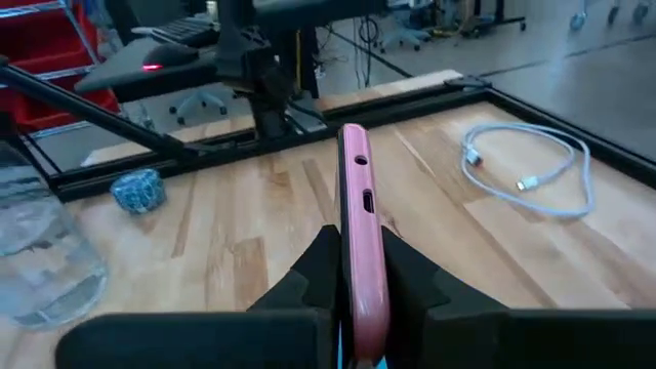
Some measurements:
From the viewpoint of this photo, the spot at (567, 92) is 98.6 inches away.
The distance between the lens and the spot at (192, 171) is 20.2 inches.
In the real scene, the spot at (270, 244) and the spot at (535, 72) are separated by 131.2 inches, point to point.
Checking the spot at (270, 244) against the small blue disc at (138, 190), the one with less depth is the spot at (270, 244).
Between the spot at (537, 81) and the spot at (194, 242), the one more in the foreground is the spot at (194, 242).
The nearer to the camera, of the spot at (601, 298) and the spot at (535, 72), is the spot at (601, 298).
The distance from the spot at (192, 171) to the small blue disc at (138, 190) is 3.8 inches.
